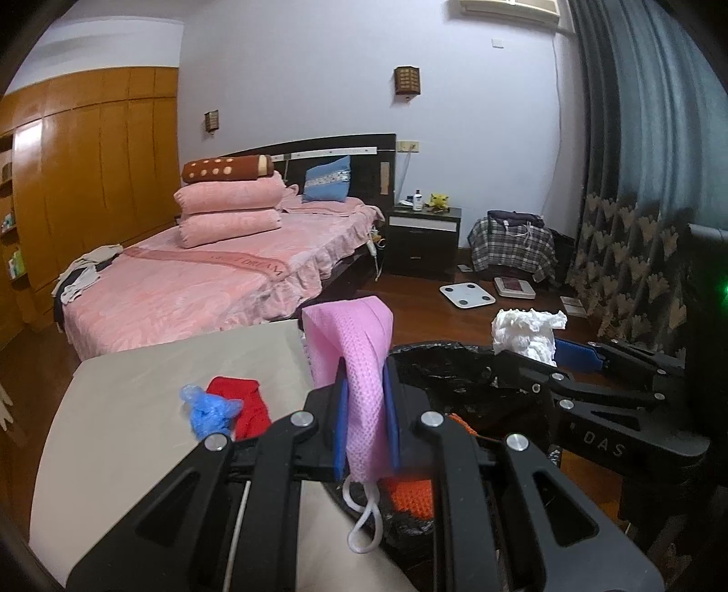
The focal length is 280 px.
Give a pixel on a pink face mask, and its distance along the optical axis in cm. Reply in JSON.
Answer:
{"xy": [360, 359], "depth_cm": 10.8}

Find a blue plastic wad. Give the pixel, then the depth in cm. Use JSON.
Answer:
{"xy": [208, 410], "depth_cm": 32.0}

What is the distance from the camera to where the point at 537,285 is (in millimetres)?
1777

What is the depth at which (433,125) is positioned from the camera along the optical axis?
1.78m

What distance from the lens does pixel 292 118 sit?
2.09 meters

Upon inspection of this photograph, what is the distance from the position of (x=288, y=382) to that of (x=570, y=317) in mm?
1757

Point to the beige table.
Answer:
(136,433)

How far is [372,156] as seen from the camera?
1.99 meters

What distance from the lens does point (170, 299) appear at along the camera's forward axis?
2.574ft

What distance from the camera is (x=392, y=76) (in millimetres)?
1682

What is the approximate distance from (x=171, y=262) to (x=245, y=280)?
56.7 cm

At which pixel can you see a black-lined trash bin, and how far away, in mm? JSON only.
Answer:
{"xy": [455, 364], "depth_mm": 464}

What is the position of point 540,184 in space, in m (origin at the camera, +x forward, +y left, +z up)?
(1.675, -1.303, 0.861)

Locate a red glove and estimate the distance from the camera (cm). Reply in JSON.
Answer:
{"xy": [253, 412], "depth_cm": 34.0}

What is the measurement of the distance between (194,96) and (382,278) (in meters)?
3.24

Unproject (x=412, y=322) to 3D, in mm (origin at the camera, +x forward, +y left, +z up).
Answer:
(1494, -250, -124)

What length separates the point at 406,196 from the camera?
2096mm

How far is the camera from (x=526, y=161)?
5.405 ft

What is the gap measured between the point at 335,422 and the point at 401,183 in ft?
7.29

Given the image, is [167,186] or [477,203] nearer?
[477,203]

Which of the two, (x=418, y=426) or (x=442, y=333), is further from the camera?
(x=442, y=333)

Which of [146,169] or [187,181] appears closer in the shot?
[187,181]
